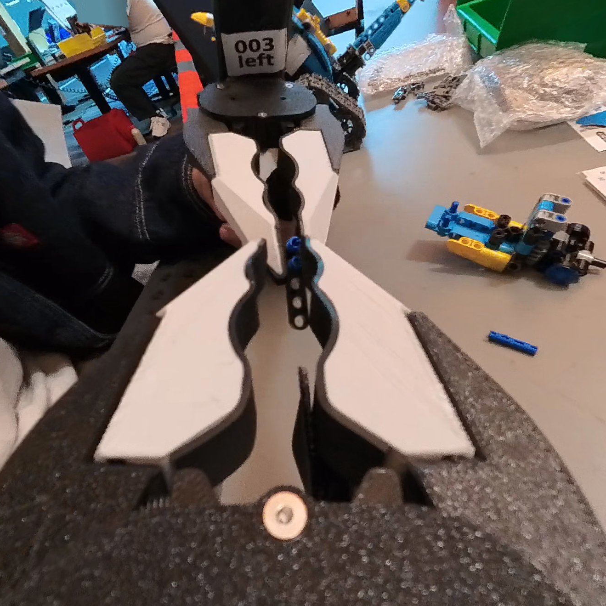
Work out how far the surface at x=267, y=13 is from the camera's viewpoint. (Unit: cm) 19.7 cm
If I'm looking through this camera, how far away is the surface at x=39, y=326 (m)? 0.310 m
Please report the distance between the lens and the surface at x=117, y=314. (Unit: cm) 37.8 cm
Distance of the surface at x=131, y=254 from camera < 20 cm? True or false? false
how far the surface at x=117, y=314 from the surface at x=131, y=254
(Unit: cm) 7.1 cm
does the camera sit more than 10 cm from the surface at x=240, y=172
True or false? true
